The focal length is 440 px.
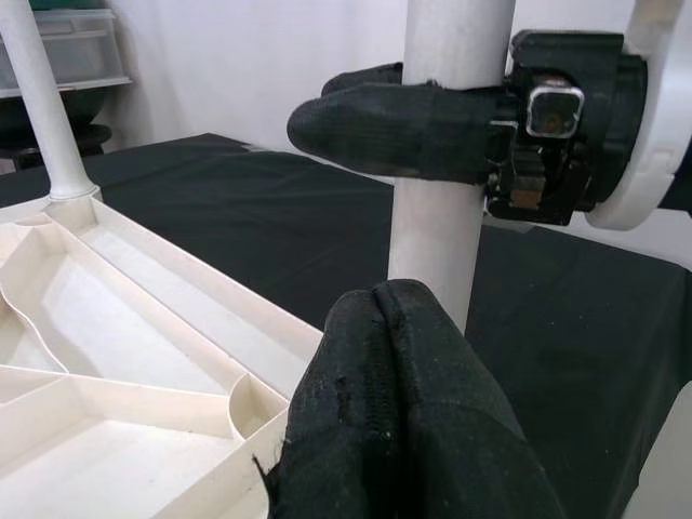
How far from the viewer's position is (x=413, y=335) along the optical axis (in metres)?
0.07

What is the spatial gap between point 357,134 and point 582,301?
1.067ft

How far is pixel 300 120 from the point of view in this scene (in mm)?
143

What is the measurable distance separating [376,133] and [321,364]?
88mm

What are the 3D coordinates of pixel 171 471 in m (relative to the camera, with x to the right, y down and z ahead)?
(-0.086, 0.096, 0.215)

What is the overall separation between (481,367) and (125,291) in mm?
324

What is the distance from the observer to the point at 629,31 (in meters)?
0.13

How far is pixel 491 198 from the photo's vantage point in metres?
0.14

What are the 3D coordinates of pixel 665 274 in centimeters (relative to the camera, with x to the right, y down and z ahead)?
(29.5, 0.3, 42.4)

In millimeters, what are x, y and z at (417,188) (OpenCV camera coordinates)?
(24, -29, 160)

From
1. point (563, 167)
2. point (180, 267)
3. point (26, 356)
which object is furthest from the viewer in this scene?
point (180, 267)

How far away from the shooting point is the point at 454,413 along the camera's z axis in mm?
59

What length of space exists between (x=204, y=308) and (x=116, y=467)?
128 mm

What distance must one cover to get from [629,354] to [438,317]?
31.7 centimetres

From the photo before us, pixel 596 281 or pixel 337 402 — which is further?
pixel 596 281

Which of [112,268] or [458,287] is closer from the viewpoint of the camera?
[458,287]

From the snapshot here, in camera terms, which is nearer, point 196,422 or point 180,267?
point 196,422

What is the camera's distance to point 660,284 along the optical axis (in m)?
0.41

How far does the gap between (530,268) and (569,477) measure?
230mm

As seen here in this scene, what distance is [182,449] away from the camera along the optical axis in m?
0.23

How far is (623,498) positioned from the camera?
235 mm

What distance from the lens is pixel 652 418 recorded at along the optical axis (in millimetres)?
280

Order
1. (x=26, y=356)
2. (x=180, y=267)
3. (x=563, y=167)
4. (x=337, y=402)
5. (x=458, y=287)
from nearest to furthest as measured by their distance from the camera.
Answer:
(x=337, y=402)
(x=563, y=167)
(x=458, y=287)
(x=26, y=356)
(x=180, y=267)
